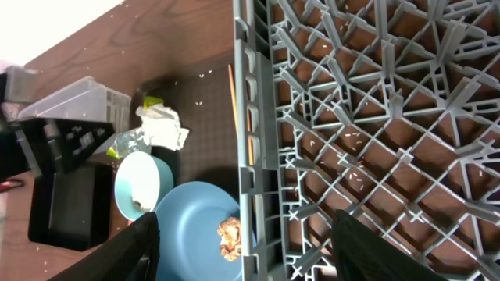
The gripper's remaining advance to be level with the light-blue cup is 33.1 cm.
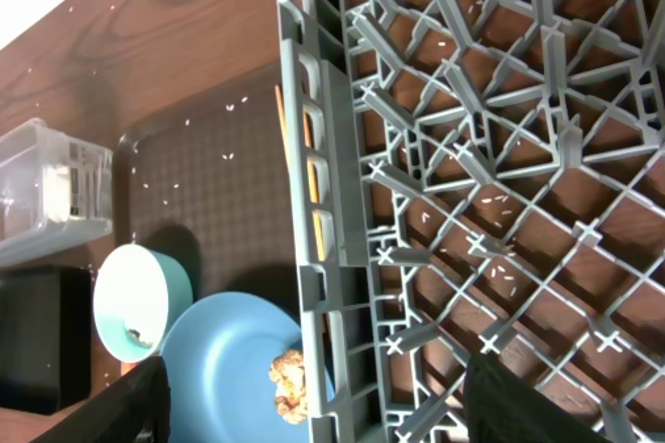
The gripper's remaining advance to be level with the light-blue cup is 32.9 cm.
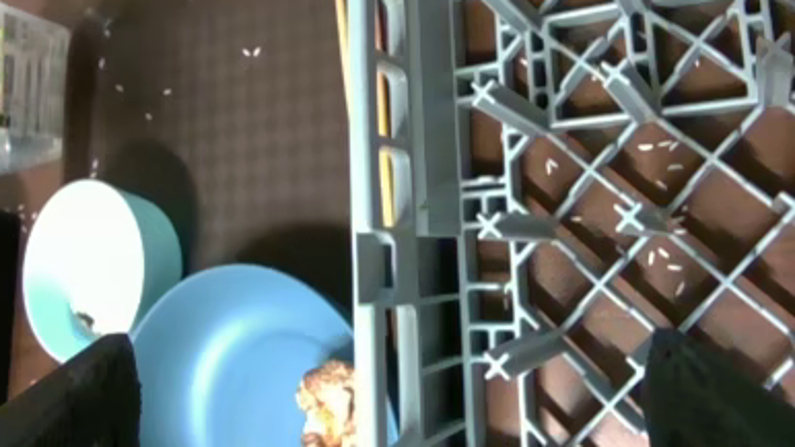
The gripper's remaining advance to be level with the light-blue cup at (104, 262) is 31.7 cm.
